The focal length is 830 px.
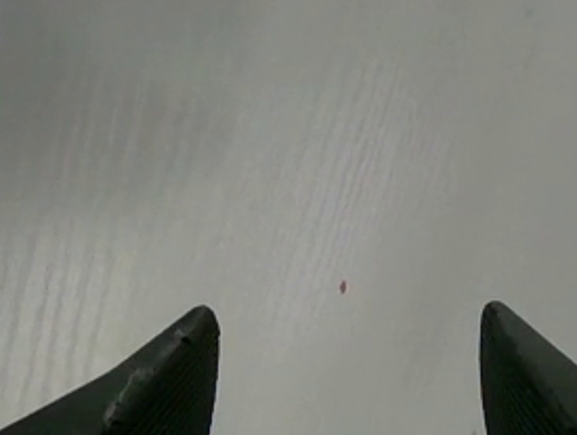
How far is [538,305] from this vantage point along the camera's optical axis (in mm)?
272

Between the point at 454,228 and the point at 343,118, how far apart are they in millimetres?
54

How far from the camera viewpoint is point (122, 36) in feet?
0.622

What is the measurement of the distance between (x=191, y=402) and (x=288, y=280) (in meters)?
0.104

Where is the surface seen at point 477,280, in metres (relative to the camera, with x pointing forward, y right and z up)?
(0.257, 0.060, -0.020)

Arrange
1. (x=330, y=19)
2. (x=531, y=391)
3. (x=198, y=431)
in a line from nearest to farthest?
(x=531, y=391), (x=198, y=431), (x=330, y=19)

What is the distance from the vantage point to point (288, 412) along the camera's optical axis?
240 millimetres

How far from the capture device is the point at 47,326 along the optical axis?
20.2 cm

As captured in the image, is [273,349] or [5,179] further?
[273,349]

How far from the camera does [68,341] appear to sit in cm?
20.5

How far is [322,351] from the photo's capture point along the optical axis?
0.784 feet

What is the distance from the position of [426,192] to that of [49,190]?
4.16 inches

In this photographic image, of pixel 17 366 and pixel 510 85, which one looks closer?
pixel 17 366

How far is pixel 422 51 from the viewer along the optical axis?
22.4 centimetres

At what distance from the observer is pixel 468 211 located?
248mm

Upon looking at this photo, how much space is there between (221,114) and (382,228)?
60 millimetres

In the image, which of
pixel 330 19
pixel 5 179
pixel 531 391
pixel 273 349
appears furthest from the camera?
pixel 273 349

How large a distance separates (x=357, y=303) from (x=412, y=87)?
0.064 meters

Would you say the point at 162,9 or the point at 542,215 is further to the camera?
the point at 542,215

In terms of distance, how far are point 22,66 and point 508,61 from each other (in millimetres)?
135

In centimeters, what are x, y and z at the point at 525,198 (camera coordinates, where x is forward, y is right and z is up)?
(25.6, 7.5, 0.6)

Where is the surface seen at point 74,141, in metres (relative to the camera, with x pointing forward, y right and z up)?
(0.192, -0.049, 0.017)

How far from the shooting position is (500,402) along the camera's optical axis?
123mm
